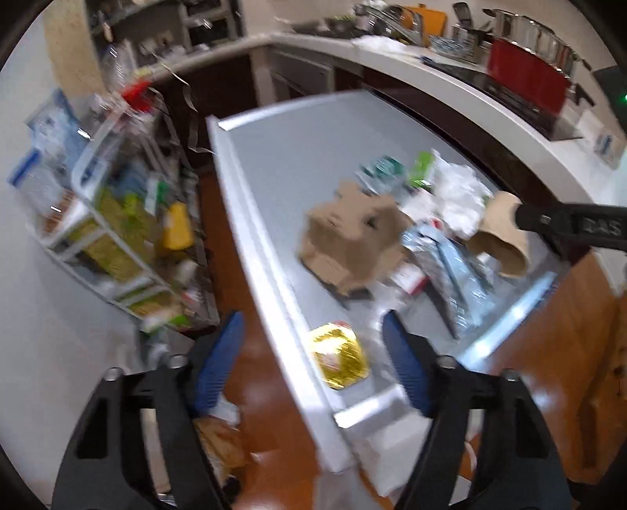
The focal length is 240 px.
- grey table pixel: (282,165)
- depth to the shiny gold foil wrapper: 0.173 m.
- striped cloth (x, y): Not in the image.
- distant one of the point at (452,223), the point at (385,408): The point at (452,223).
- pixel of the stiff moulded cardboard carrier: (349,239)
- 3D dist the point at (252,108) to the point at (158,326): 1.256 m.
